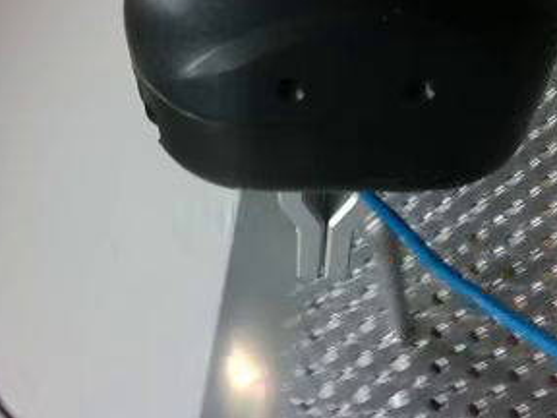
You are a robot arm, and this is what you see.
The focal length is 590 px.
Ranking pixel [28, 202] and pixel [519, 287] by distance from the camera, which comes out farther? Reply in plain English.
The farther one is pixel [28, 202].
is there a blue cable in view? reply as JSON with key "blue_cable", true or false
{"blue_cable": true}
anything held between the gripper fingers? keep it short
Nothing visible, fingers look closed
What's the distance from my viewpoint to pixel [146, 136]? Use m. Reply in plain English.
It's 0.441 metres away.
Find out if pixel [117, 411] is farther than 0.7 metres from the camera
No.
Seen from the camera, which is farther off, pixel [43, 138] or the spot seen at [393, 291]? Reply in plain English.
Pixel [43, 138] is farther.
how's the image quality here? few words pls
Blurry and low-res, with some glare
